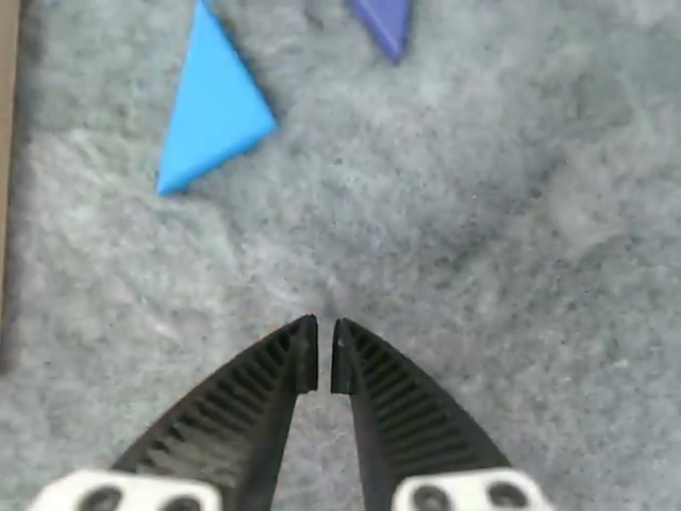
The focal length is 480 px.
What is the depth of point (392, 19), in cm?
12.0
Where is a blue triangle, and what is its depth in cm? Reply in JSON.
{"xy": [214, 106], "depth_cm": 11.7}
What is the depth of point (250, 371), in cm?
10.5
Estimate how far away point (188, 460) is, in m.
0.081
